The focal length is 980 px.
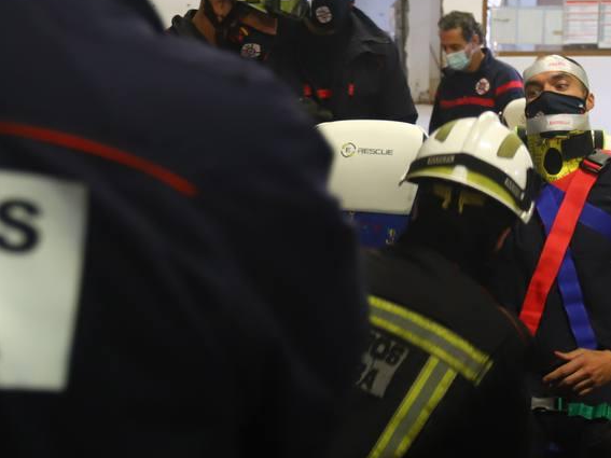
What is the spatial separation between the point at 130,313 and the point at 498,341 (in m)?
1.37

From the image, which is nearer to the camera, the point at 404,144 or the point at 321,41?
the point at 404,144

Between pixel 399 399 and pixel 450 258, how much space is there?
1.30 feet

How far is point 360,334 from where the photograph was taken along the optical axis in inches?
37.8

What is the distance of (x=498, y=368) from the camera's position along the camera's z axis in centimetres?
203

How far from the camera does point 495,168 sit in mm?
2223

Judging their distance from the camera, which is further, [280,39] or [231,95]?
[280,39]

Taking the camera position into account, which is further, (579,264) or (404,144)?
(579,264)

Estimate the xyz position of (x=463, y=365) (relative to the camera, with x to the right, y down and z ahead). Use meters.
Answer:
(0.31, 0.27, 1.99)

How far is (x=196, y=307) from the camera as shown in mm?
797

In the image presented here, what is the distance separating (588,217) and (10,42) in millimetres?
2788

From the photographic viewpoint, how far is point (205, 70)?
82 centimetres

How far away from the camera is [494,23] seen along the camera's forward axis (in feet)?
28.6

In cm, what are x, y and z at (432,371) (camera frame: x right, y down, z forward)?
(25, 28, 198)

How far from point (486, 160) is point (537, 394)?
1.30m

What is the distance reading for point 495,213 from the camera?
2.23 metres

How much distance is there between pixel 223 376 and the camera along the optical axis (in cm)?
83

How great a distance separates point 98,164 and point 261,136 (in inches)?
5.5

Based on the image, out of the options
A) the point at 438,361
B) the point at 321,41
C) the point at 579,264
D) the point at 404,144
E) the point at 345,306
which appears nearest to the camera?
the point at 345,306

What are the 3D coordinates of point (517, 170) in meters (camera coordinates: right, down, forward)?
(0.49, -0.14, 2.30)

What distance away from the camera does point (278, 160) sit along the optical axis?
828 mm

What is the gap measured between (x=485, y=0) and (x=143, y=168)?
27.2 feet

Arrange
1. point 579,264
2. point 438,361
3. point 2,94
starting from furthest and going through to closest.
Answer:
point 579,264, point 438,361, point 2,94
